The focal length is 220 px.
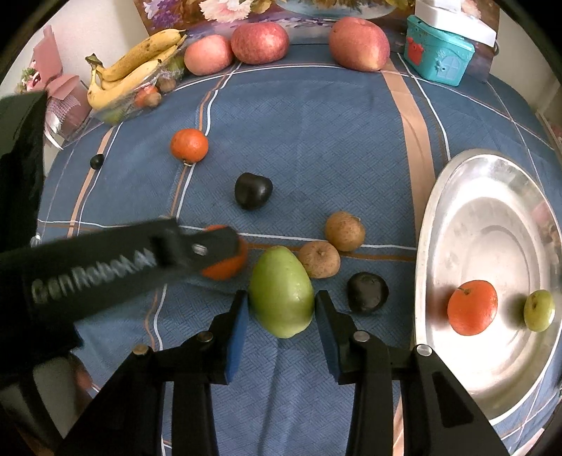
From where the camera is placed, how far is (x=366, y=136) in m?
0.158

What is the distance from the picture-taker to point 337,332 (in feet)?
0.262

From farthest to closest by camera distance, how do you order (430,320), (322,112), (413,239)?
(322,112), (413,239), (430,320)

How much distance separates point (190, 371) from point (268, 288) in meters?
0.060

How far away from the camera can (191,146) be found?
165 mm

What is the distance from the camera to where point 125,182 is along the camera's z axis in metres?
0.205

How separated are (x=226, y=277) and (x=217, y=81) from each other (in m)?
0.254

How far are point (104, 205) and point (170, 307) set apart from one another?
17.7cm

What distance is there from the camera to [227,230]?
0.122m

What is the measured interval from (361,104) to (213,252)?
0.189m

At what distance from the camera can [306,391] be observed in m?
0.122

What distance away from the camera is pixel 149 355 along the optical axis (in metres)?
0.061

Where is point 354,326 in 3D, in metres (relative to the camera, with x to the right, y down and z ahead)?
(0.032, 0.037, 0.084)

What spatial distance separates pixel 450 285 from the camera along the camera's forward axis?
0.396ft

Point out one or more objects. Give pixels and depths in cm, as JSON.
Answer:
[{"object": "green mango", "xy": [282, 291], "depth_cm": 10.6}]

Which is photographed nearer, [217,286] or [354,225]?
[354,225]

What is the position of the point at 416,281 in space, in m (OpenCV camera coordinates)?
(0.075, 0.023, 0.100)

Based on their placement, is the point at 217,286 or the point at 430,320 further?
the point at 217,286
